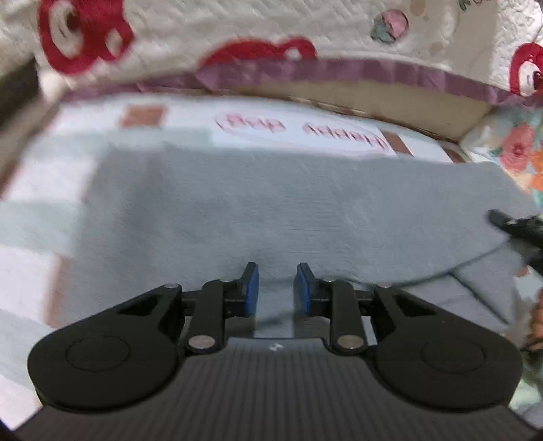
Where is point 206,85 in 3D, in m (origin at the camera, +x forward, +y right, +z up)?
(0.389, -0.117, 0.220)

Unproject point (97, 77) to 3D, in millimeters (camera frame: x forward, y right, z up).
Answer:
(325, -316, 243)

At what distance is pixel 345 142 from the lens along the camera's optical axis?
1.323 ft

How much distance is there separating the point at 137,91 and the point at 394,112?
493 millimetres

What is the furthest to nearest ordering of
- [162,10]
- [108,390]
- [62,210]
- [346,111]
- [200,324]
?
[346,111]
[162,10]
[62,210]
[200,324]
[108,390]

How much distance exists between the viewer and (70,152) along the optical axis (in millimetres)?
227

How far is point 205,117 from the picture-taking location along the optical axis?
0.36 meters

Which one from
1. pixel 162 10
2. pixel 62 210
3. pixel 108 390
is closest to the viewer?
pixel 108 390

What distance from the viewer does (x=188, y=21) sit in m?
0.30

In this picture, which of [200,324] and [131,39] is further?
[131,39]

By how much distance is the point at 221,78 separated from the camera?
0.38 meters

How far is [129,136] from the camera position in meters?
0.28

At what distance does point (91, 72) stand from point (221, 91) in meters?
0.26

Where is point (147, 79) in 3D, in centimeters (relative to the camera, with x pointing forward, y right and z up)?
(35.8, -22.0, 23.2)

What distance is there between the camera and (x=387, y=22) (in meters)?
0.32

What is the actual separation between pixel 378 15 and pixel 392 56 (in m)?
0.09

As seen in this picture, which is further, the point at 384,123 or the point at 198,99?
the point at 384,123

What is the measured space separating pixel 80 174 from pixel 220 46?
0.29m

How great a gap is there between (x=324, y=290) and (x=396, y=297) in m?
0.03

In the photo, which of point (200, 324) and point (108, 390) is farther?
point (200, 324)

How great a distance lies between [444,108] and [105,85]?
2.243 ft

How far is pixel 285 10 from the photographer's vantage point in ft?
0.99

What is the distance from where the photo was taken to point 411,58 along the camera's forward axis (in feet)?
1.21
